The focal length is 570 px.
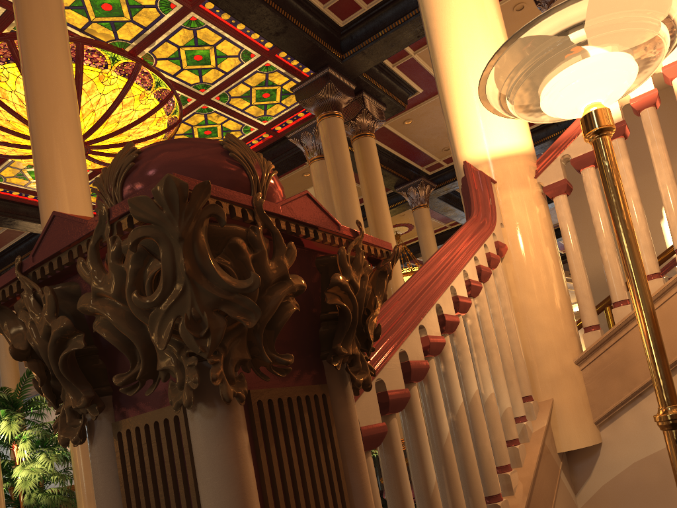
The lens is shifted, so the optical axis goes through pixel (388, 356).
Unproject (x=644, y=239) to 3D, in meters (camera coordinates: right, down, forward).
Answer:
(0.99, -0.45, 2.20)

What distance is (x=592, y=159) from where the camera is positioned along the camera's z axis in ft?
7.51

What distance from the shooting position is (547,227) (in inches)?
93.4

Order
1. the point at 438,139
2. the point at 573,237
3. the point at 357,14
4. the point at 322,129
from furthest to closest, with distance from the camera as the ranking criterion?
the point at 438,139, the point at 322,129, the point at 357,14, the point at 573,237

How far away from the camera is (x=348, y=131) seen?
8568 mm

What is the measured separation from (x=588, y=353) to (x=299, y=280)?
1755 mm

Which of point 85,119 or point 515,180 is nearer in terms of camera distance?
point 515,180

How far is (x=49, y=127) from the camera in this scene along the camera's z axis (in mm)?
4170

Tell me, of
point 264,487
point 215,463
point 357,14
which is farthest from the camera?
point 357,14

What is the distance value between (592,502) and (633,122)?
1111 centimetres

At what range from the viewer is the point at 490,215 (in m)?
2.24

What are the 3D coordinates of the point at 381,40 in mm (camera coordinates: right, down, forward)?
(-81, -4007, 7282)

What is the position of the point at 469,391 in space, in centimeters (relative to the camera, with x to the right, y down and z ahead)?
(26, 11, 175)

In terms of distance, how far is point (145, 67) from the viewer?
23.4ft

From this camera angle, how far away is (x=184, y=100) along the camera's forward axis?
26.6 ft

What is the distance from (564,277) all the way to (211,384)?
6.43 feet

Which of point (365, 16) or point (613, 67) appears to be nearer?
point (613, 67)

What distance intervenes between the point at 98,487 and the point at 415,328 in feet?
2.78

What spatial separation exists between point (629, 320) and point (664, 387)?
30.7 inches

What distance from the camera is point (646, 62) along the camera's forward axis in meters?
1.56

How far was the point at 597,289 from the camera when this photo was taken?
1163 cm

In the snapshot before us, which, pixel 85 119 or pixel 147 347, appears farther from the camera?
pixel 85 119

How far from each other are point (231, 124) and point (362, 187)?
2401 mm
